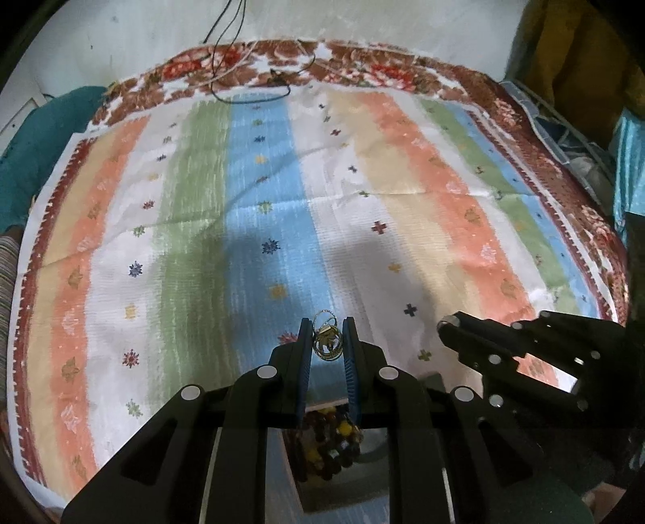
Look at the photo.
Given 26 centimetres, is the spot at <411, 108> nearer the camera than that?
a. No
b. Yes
a
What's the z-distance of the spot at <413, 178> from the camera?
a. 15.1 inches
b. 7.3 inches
a
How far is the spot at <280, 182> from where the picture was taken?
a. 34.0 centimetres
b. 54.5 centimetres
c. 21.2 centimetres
a
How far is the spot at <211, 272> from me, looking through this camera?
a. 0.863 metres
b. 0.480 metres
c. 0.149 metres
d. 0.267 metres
d
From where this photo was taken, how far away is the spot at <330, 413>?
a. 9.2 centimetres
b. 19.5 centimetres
b
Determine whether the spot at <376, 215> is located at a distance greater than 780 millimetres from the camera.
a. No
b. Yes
a
